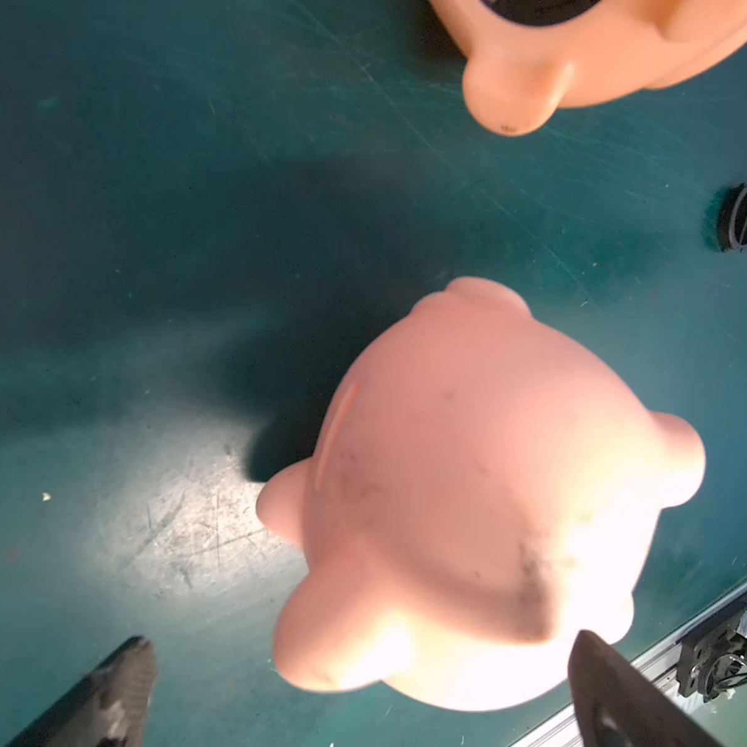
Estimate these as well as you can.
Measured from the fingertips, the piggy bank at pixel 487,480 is 4.2cm away.
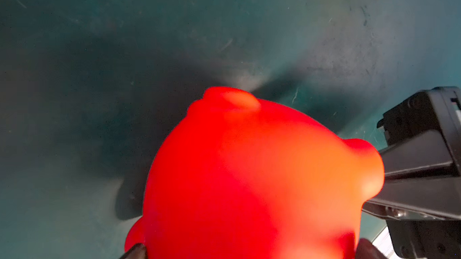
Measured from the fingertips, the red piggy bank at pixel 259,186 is 2.7cm away.
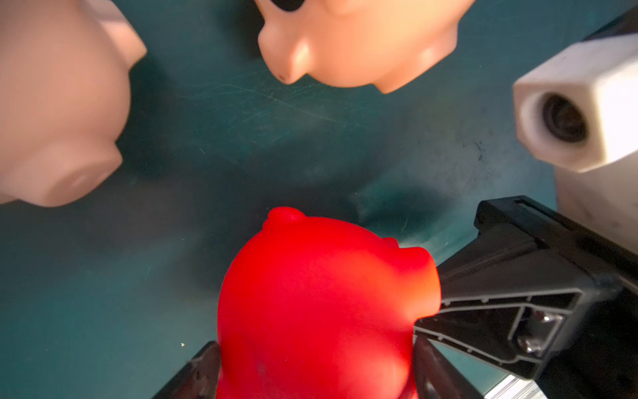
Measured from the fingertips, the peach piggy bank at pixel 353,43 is 10.8cm away.
